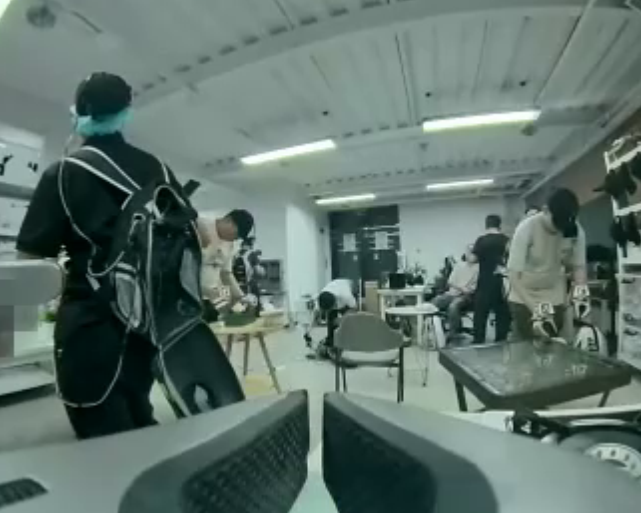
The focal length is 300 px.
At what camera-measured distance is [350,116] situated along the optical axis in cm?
345.8

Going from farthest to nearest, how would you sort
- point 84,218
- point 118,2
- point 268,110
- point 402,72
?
point 268,110 > point 402,72 > point 118,2 > point 84,218

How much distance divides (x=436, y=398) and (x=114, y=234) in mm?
2498

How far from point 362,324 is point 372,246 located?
10.761 ft

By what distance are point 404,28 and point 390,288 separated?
326.2cm

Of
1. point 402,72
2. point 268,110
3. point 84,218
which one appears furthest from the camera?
point 268,110

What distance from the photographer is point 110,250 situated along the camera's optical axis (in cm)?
72.0

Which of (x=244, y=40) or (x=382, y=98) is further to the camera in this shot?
(x=382, y=98)

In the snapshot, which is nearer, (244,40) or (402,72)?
(244,40)

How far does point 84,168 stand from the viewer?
68.4cm

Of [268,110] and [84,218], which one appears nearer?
[84,218]

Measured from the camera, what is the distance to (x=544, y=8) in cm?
136.9

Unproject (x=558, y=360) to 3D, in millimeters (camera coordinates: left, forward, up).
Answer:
(-1025, 1074, -458)

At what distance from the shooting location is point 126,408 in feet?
2.496

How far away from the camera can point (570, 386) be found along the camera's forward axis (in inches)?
31.72

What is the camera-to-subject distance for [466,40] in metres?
2.061

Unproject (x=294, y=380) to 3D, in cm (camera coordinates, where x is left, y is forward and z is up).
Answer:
(25.7, 289.4, -124.1)

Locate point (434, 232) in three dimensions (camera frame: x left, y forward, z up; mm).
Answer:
(-1898, 4827, 390)

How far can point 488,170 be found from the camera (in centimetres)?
438.3

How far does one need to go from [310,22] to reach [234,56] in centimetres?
69.2

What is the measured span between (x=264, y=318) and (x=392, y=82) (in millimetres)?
2571

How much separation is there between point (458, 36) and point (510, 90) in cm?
119.9

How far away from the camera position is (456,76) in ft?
8.530
